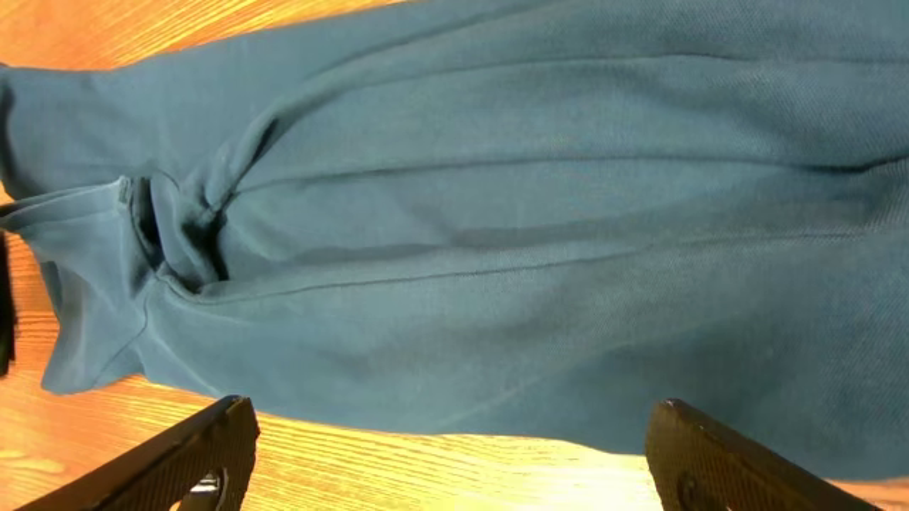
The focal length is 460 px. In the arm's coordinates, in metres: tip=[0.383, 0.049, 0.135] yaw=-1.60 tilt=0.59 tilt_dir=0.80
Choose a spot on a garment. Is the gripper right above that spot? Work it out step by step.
Garment: pixel (513, 217)
Where the gripper would land: (584, 313)
Offset right in the image ≈ -0.037 m
Offset up in the image ≈ 0.047 m
Image right, in the arm's axes = (cos(yaw), sin(yaw)) = (cos(-1.60), sin(-1.60)) = (-0.029, -1.000)
Image up, in the arm's axes = (-sin(yaw), cos(yaw)) = (1.000, -0.029)
Move = offset right × image right + offset up × image up = -0.037 × (-0.029, -1.000) + 0.047 × (1.000, -0.029) = (0.048, 0.036) m
Goal = tip + move = (0.383, 0.049) + (0.048, 0.036) = (0.431, 0.085) m
Length of the move = √(0.048² + 0.036²) = 0.060 m
Lined up (within 0.02 m)? 0.060 ≥ 0.02, so no
